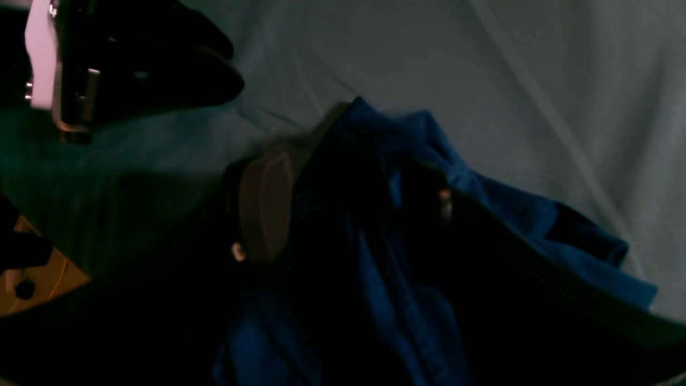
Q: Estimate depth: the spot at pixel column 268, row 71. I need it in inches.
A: 8.8 inches.
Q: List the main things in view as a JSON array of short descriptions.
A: ["crumpled dark blue fabric", "grey surface", "black gripper fingers at the bottom", "dark mechanical device at the upper left", "orange-brown area at the lower left"]
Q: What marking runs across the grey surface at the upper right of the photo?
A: A pale, straight stripe runs diagonally across it.
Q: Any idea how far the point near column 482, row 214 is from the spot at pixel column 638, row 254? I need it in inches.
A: 6.6 inches.
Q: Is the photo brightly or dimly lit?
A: Dimly lit, with deep shadows
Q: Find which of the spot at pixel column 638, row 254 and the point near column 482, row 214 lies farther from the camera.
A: The spot at pixel column 638, row 254.
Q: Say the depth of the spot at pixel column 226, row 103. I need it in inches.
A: 8.8 inches.
